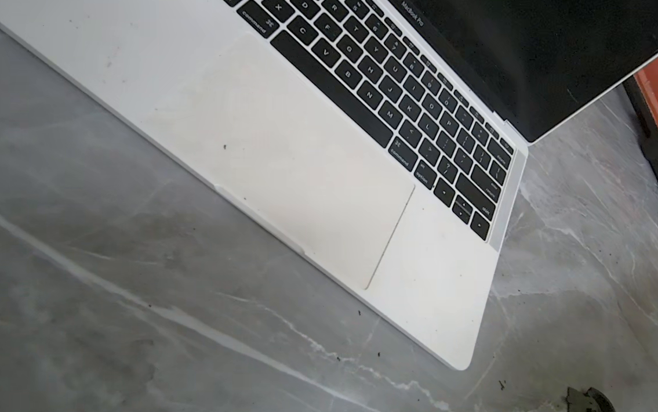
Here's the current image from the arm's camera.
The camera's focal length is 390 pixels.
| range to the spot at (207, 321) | 19 centimetres |
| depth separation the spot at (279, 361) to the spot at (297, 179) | 3 centimetres |
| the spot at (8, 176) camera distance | 18 centimetres |
